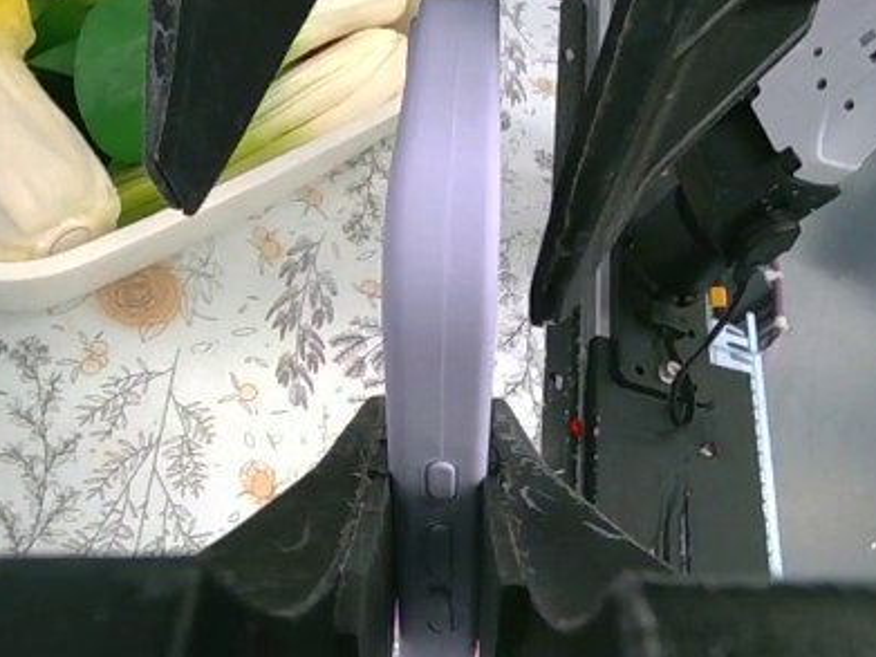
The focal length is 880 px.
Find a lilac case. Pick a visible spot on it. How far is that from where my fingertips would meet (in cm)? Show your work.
Where the fingertips would meet: at (435, 420), depth ≈ 14.9 cm
Lilac case: at (446, 184), depth ≈ 9.1 cm
Ahead = object depth - fingertip depth = 9.1 - 14.9 = -5.8 cm
Right of the fingertips ≈ 0.2 cm
Down from the fingertips ≈ -3.2 cm
Total distance = √(ahead² + right² + down²) = √((-5.8)² + 0.2² + (-3.2)²) = 6.6 cm
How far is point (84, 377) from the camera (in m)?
0.420
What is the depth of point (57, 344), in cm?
42.3
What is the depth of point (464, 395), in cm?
9.6
